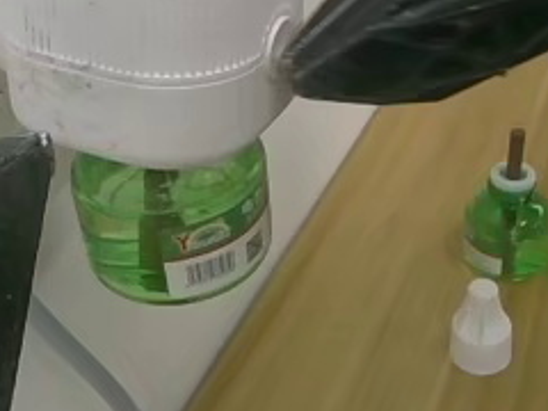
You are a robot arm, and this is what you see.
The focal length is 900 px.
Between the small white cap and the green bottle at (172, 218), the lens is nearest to the green bottle.
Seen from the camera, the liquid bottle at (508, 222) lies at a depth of 41 cm.
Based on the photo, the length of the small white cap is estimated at 4 cm.
